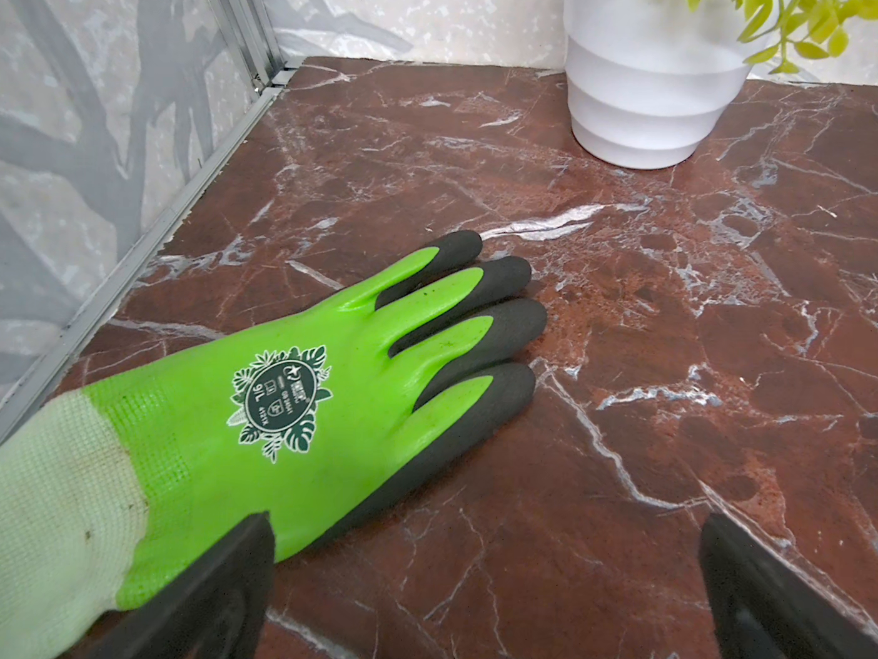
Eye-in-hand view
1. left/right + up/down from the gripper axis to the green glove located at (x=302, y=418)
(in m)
Left: 0.073 m; down: 0.025 m
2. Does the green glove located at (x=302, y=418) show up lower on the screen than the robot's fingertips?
No
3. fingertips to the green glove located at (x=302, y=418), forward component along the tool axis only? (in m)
About 0.065 m
